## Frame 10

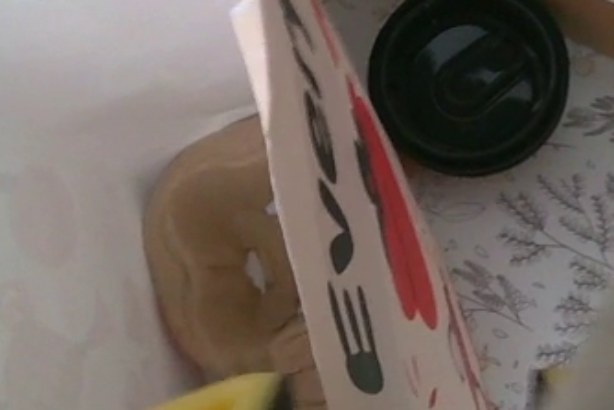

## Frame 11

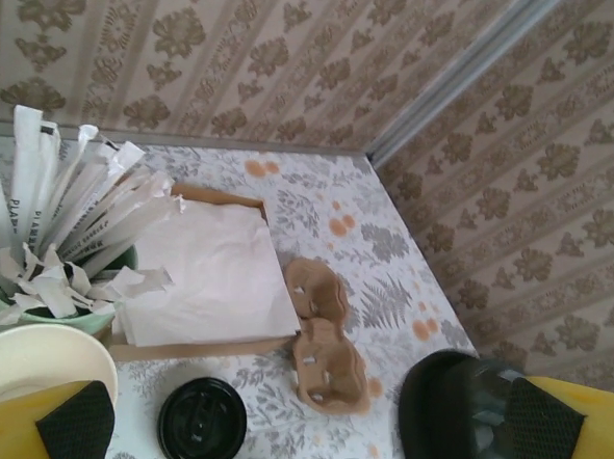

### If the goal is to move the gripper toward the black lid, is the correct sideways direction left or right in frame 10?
Right

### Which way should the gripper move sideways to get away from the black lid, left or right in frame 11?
Right

